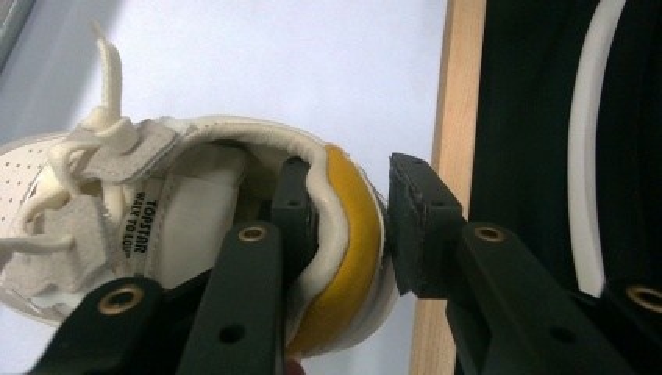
Query: Is the surface at 295,85 less than 9.1 cm away from where the picture was taken? Answer in JSON.
Result: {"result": false}
Query: Find the distance between the surface at 166,346 and the camera. Report lengths in centimeters. Answer in JSON.
Result: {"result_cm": 6.2}
Query: Depth to the surface at 166,14, please. Report lengths in centimeters. Answer in JSON.
Result: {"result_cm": 20.4}
Query: Check if the surface at 659,191 is closer to camera than the surface at 353,232. Answer in JSON.
Result: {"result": false}
Query: Which one is deeper in the image, the surface at 213,30 or the surface at 533,110? Answer in JSON.
Result: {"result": "surface at 533,110"}
